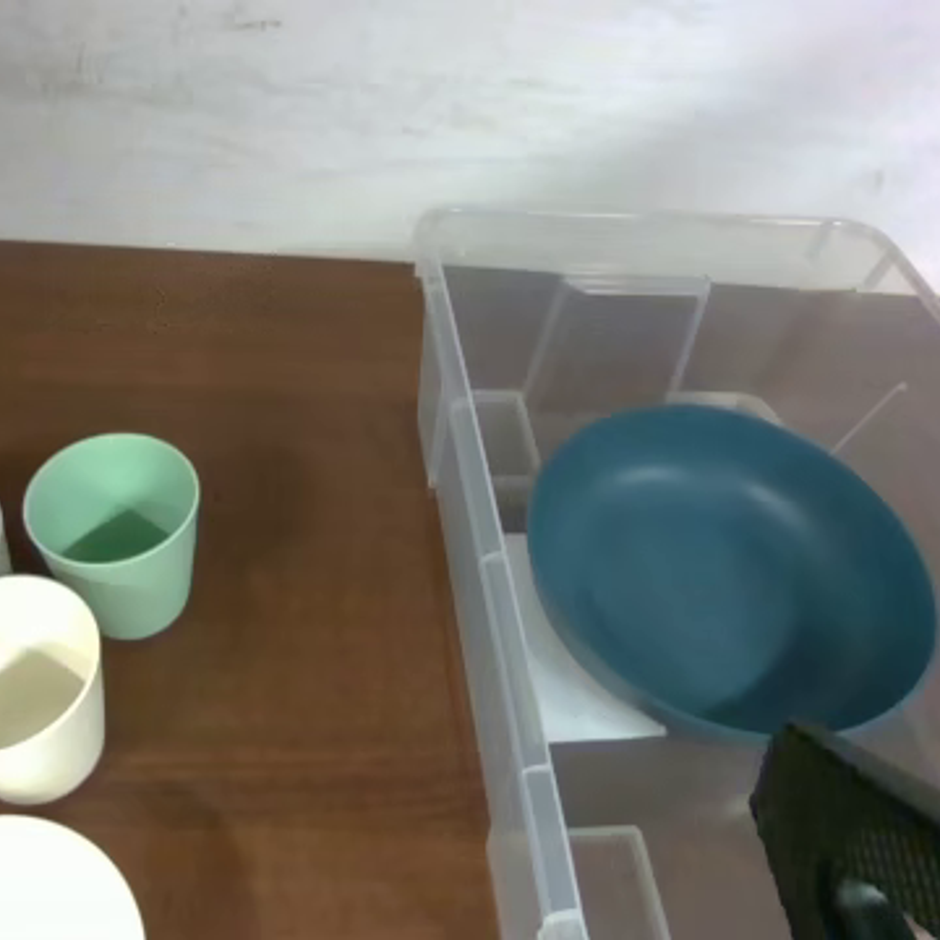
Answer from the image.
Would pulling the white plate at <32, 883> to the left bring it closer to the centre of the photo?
no

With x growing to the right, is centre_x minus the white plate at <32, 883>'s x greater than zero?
yes

